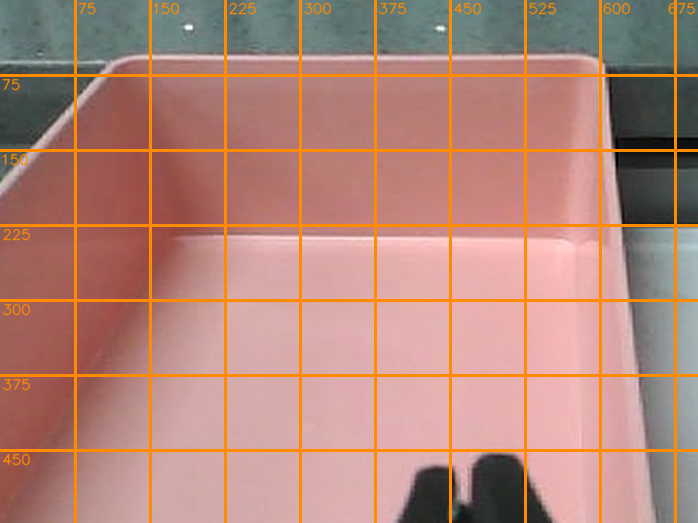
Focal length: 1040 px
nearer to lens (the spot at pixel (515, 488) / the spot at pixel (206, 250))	the spot at pixel (515, 488)
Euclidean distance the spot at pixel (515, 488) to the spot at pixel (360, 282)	41.7 centimetres
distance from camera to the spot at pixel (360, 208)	54.8 centimetres
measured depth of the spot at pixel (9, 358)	41.7 centimetres
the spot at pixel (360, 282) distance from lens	52.1 centimetres
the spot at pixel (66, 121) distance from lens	47.1 centimetres
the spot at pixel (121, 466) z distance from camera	42.4 centimetres
